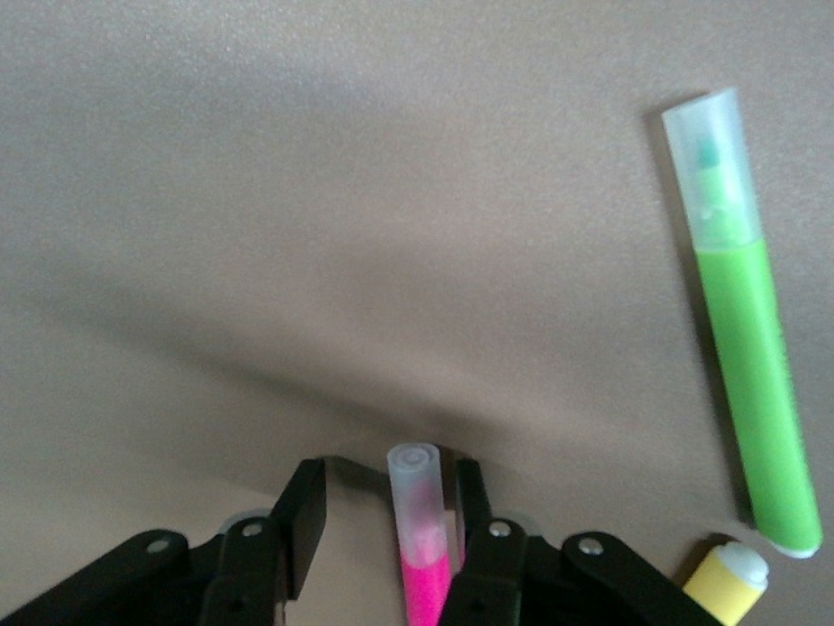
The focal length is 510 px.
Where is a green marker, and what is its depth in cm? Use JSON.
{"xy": [701, 127], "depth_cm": 11.5}
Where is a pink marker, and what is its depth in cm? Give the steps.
Position in the image: (412, 462)
Edges: (398, 536), (445, 532)
Apparent span = √((445 - 398)² + (536 - 532)²) = 47 px
True span ≈ 1.4 cm
Depth = focal length × true span / apparent span = 510 × 1.4 / 47 = 15.2 cm
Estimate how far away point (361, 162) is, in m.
0.129
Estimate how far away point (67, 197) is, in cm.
13.8
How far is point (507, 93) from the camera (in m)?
0.122
